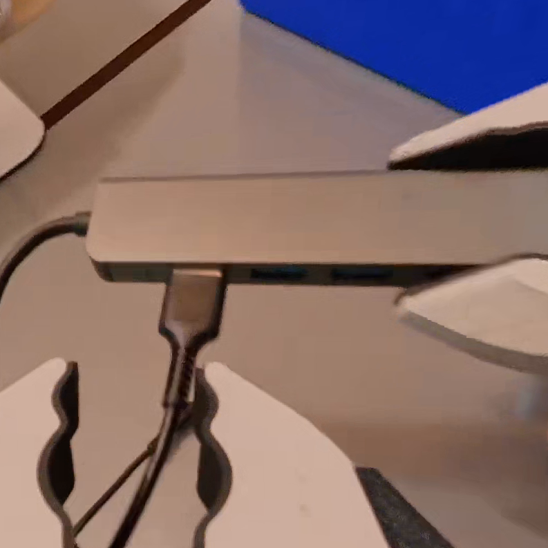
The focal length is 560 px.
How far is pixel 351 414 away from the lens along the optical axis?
24.9cm

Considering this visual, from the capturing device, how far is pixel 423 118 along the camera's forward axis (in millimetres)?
360

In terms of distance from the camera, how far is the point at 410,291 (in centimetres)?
13.3

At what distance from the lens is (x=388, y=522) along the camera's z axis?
82 millimetres

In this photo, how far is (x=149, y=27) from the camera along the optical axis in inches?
18.79

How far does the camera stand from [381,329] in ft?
0.908

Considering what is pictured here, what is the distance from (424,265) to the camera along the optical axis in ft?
0.449

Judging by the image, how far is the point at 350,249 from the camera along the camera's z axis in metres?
0.137
